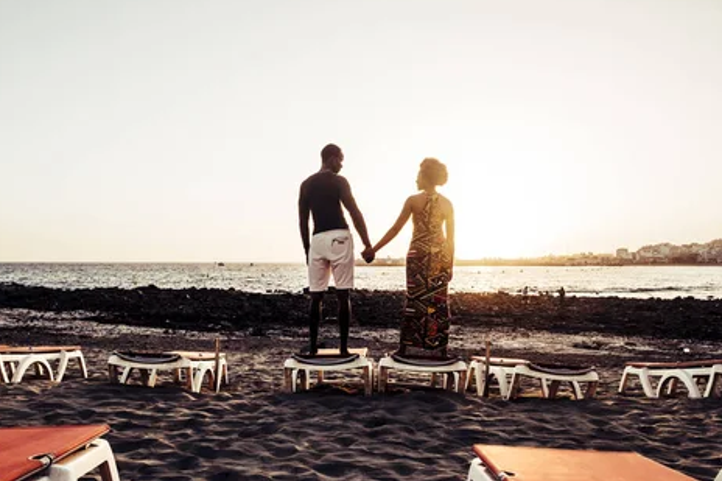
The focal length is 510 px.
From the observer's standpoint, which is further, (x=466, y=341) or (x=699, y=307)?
(x=699, y=307)

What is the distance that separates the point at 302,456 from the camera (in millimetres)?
3971

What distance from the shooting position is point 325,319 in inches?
805

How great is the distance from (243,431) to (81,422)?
5.30 ft

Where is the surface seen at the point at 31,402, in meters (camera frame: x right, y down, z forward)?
(-3.64, 1.80, 5.38)

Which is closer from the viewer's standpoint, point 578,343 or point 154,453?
point 154,453

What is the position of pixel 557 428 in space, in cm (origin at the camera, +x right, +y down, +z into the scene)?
(192, 185, 504)

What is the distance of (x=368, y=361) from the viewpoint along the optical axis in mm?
5956

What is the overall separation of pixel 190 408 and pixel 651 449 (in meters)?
4.43

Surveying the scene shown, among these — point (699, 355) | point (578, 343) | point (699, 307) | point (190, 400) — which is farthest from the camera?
point (699, 307)

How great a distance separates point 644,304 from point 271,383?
995 inches

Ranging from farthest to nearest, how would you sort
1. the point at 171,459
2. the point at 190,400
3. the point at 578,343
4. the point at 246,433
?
the point at 578,343, the point at 190,400, the point at 246,433, the point at 171,459

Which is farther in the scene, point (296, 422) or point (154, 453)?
point (296, 422)

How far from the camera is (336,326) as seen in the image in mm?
18712

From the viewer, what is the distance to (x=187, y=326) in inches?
709

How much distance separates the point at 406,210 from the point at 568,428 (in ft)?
9.60

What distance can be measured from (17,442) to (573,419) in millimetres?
5038

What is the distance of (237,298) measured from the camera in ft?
84.8

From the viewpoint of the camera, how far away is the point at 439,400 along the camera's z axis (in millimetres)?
5797

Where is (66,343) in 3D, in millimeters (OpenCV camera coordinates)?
(-7775, 2716, 12921)

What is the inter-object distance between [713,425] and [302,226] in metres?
4.79

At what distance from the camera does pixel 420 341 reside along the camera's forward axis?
6.27 meters

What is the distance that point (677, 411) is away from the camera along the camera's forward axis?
5.83 metres
